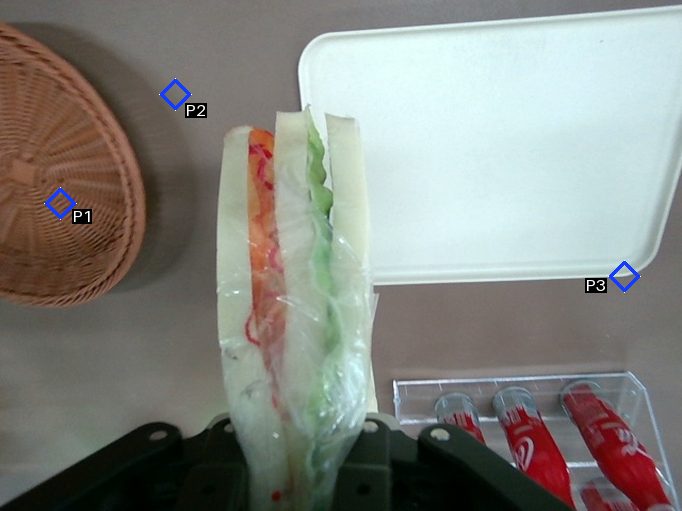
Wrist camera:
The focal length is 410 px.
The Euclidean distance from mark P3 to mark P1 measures 65.7 cm.
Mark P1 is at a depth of 46.8 cm.
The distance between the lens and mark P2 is 41.8 cm.
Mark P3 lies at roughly 47.9 cm from the camera.
